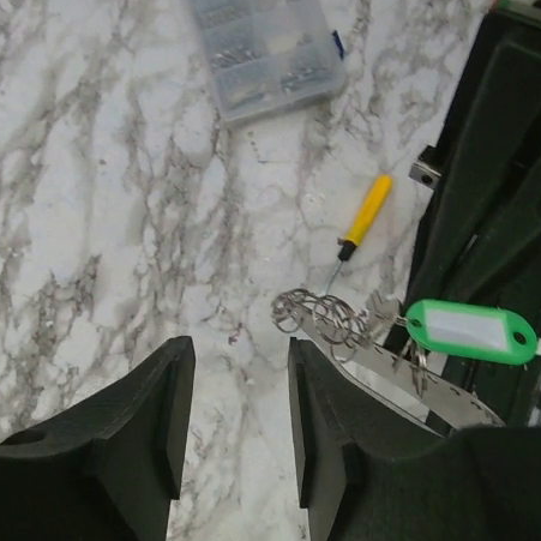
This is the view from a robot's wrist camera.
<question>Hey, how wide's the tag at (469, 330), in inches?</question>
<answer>0.8 in</answer>
